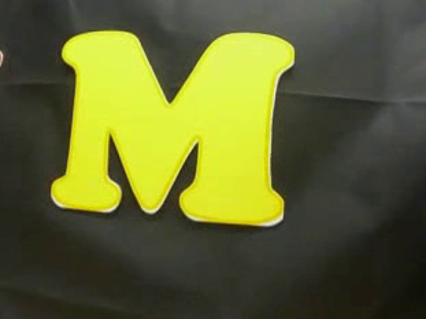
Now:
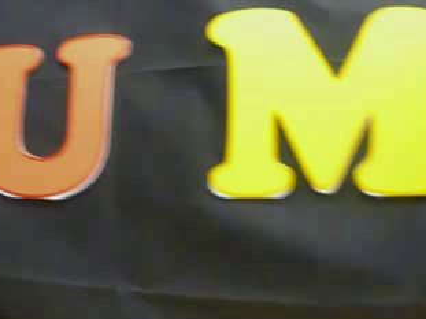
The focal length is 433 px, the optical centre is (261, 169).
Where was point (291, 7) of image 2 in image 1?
[138, 30]
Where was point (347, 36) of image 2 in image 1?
[188, 61]
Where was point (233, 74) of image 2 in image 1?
[78, 93]
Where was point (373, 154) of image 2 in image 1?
[197, 179]
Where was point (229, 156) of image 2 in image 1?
[68, 169]
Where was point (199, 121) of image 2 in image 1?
[49, 134]
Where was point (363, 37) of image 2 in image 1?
[202, 63]
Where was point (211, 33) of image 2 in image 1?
[65, 53]
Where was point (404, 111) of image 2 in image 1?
[231, 139]
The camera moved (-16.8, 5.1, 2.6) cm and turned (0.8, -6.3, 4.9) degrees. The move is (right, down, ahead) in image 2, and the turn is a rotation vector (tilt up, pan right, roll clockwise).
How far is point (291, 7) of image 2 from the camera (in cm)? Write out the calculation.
Same point in image 1: (138, 30)
Lens distortion: too large to triangulate
Depth ~ 57.0 cm
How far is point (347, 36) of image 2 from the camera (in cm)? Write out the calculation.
Same point in image 1: (188, 61)
Lens distortion: too large to triangulate
Depth ~ 56.2 cm
